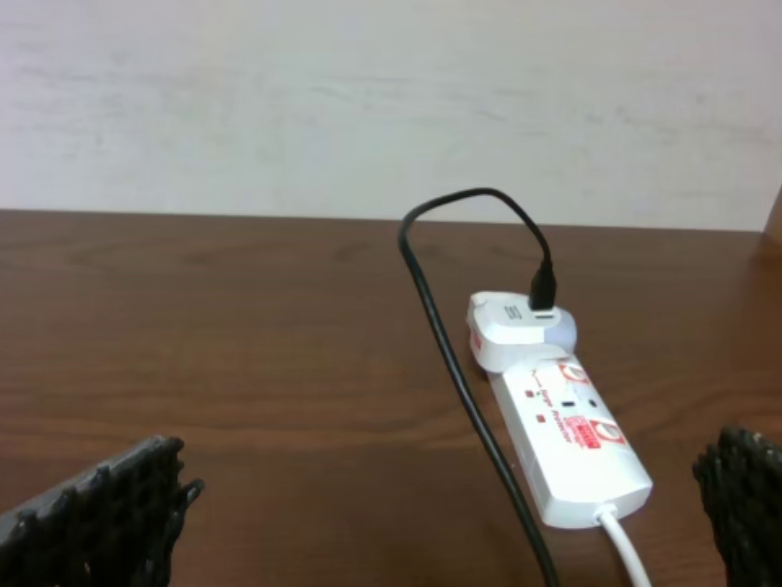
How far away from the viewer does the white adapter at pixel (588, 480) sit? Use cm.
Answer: About 28.0 centimetres.
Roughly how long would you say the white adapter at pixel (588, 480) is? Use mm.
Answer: Probably 156 millimetres.
